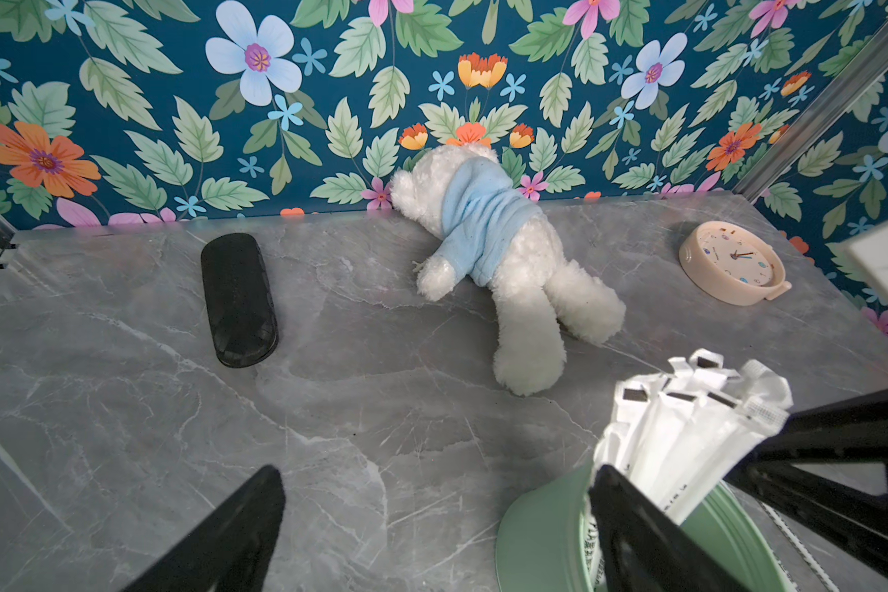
If you counted objects on each side of the photo's vertical midline, which side's count, right or left, would leave out the black case @ (239, 298)?
right

If the camera were level and pointing due south, would the black case @ (239, 298) be toward the east or west?
east

